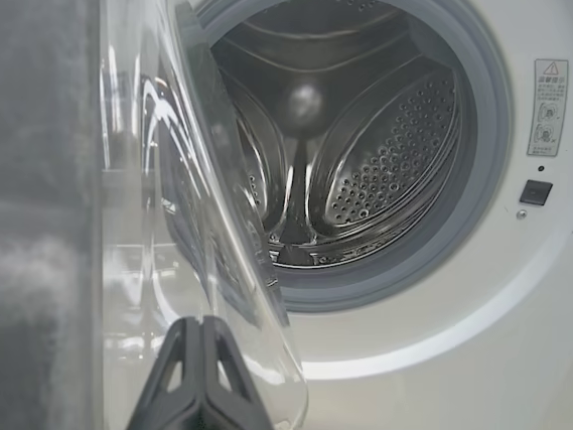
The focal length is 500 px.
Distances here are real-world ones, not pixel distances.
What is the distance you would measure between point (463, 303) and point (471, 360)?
2.36 inches

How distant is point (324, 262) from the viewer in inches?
21.47

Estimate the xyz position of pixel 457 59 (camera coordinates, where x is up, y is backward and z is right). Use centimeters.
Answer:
(12.3, -43.8, 13.4)

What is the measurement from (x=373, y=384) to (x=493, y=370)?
11.9 centimetres

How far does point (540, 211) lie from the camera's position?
48.6 cm

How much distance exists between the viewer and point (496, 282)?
513mm

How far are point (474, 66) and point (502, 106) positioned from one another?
0.139 feet

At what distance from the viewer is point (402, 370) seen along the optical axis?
0.536 metres

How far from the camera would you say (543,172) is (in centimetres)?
47.4

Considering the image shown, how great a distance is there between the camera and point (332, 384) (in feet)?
1.797

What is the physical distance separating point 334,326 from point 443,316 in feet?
0.354

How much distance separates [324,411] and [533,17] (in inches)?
16.63

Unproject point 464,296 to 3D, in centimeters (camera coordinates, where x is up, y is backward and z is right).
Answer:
(-8.2, -52.1, 17.3)

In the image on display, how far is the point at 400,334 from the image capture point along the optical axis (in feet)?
1.776

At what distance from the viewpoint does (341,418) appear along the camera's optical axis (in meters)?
0.565

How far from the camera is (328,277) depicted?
53.6 cm

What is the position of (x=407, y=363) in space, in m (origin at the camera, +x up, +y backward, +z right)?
(-0.156, -0.535, 0.124)
